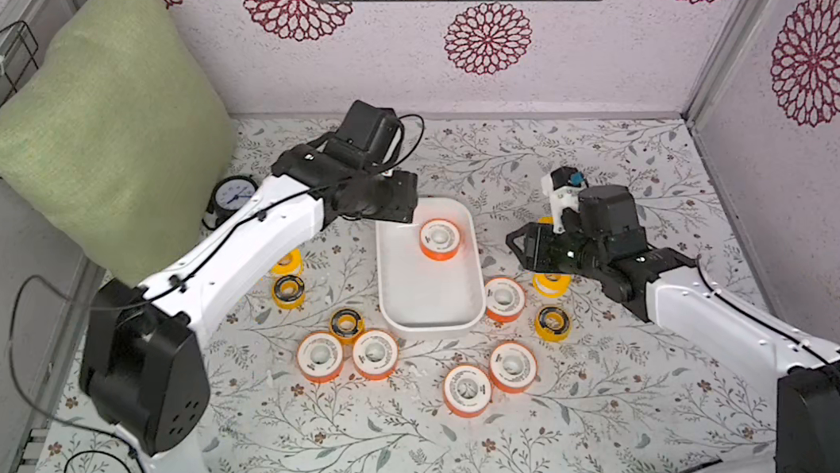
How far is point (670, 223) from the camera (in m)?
1.069
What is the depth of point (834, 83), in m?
0.904
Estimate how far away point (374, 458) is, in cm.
82.1
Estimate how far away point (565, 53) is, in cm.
118.4
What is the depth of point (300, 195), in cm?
57.0
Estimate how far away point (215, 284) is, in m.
0.490
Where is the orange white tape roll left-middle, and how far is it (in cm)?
(318, 357), 90.1 cm
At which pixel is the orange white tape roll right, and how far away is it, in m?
(505, 299), 0.962 m
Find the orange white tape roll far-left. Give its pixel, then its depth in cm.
(439, 238), 103.3 cm
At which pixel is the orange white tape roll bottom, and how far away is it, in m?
(468, 389), 0.878 m
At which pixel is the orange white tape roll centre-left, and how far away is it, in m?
(375, 353), 0.905 m
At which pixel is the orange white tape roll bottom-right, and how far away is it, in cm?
(514, 366), 89.8 cm
